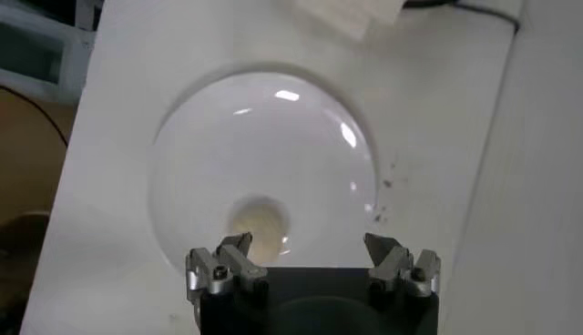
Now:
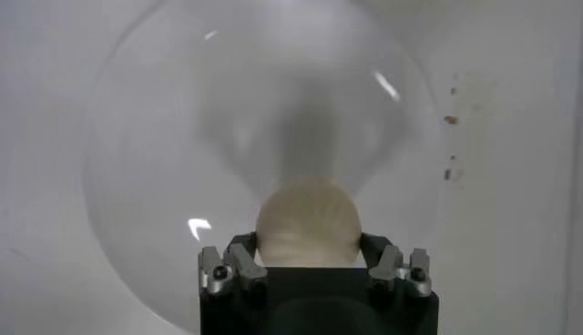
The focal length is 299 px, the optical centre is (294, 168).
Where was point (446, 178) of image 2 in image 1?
[376, 220]
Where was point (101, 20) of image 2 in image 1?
[178, 75]
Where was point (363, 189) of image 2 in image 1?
[320, 217]
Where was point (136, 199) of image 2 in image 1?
[173, 192]
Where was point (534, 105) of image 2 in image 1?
[444, 185]
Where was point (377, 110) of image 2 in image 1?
[339, 168]
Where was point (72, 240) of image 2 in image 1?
[125, 210]
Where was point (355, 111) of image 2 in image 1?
[325, 166]
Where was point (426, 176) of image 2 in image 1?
[362, 216]
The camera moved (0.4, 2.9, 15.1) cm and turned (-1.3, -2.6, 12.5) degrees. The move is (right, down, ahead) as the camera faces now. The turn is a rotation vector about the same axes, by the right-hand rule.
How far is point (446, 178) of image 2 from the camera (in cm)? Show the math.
Match in image 1: (376, 220)
Lens distortion: small
With the camera's turn undone = (376, 220) rotated by (1.3, 2.6, -12.5) degrees = (399, 193)
Parallax in x = 399 − 446 = -47 px
Pixels from centre = 399 − 294 = 105 px
Depth = (focal length × move right − pixels from centre × move ahead) ÷ parallax = (299 × 0.4 − 105 × 15.1) ÷ (-47) = (119.6 − 1585.5) ÷ (-47) = -1465.9 ÷ (-47) = 31.2 cm
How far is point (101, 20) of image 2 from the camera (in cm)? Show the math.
Match in image 1: (178, 75)
Lens distortion: small
With the camera's turn undone = (178, 75) rotated by (1.3, 2.6, -12.5) degrees = (175, 95)
Parallax in y = 95 − 20 = 75 px
Pixels from centre = 95 − 168 = -73 px
Depth = (focal length × move down − pixels from centre × move ahead) ÷ parallax = (299 × 2.9 − (-73) × 15.1) ÷ 75 = (867.1 − (-1102.3)) ÷ 75 = 1969.4 ÷ 75 = 26.3 cm
